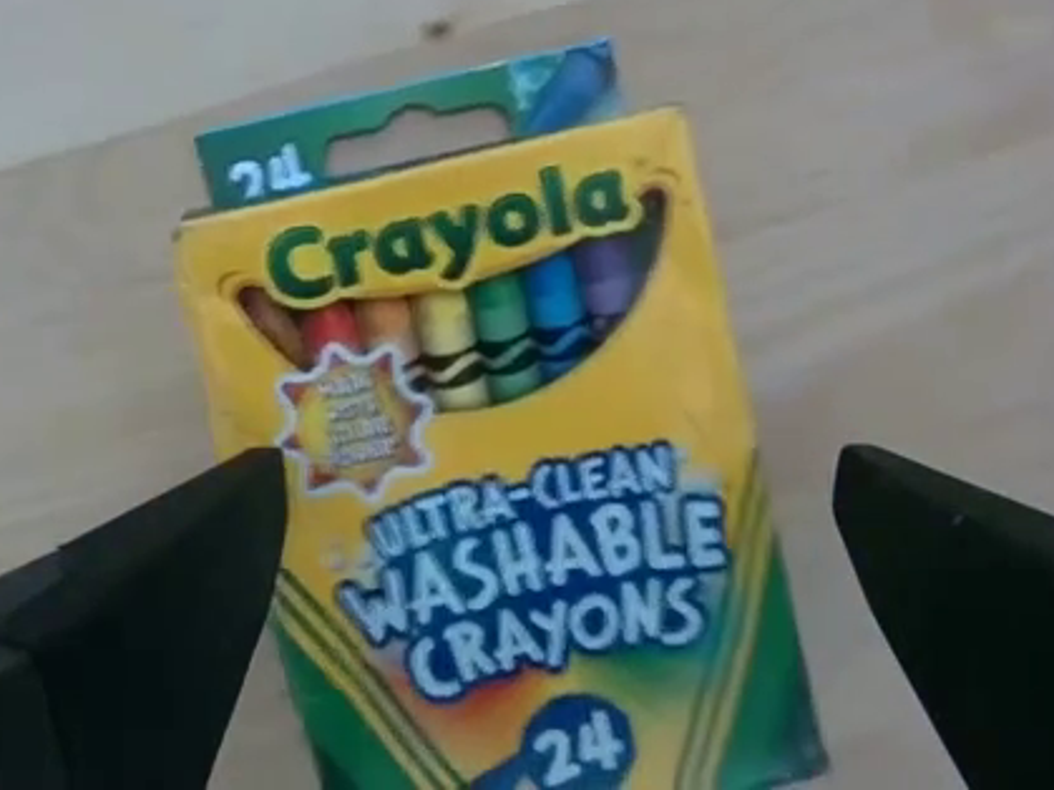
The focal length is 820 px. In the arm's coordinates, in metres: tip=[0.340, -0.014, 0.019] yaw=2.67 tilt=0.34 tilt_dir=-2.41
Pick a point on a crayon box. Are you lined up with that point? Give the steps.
Crayon box: at (489, 464)
Where the gripper would land: (567, 487)
Offset right in the image ≈ -0.010 m
Offset up in the image ≈ 0.004 m
Image right, in the arm's axes = (cos(yaw), sin(yaw)) = (cos(2.67), sin(2.67)) = (-0.891, 0.454)
Image up, in the arm's axes = (-sin(yaw), cos(yaw)) = (-0.454, -0.891)
Move = offset right × image right + offset up × image up = -0.010 × (-0.891, 0.454) + 0.004 × (-0.454, -0.891) = (0.007, -0.008) m
New position = tip + move = (0.340, -0.014) + (0.007, -0.008) = (0.347, -0.022) m
Length of the move = √(0.007² + (-0.008)²) = 0.011 m
Lined up (within 0.02 m)? 0.011 < 0.02, so yes
